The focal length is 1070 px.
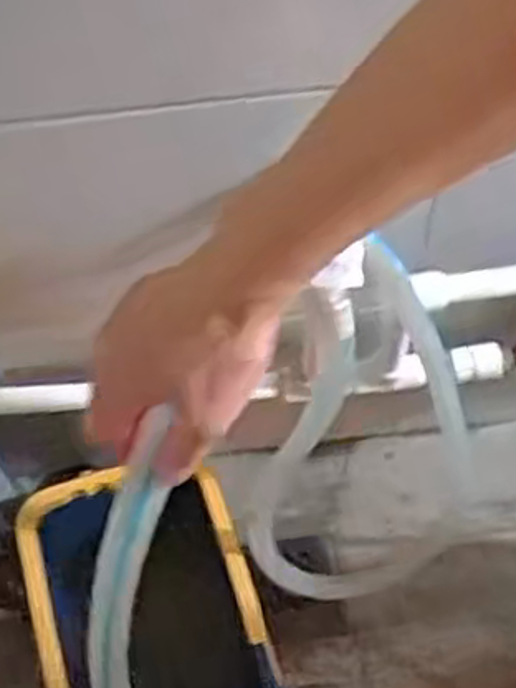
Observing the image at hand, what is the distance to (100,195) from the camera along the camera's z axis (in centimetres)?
82.3

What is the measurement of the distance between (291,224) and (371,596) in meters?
0.77

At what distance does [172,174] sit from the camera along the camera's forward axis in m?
0.81

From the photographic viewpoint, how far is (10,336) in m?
0.96

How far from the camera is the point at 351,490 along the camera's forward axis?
47.62 inches

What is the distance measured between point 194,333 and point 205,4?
28.8cm

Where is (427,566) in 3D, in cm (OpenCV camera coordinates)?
(18.0, 23.6, 114.3)

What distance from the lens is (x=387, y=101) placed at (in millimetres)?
414

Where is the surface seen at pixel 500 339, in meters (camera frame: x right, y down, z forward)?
(0.228, -0.004, 1.012)

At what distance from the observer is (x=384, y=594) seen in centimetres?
114.3

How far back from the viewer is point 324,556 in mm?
1163

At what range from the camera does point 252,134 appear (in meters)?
0.78

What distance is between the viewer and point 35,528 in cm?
101.3

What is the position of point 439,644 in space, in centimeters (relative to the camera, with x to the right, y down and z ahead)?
(19.0, 31.5, 112.8)
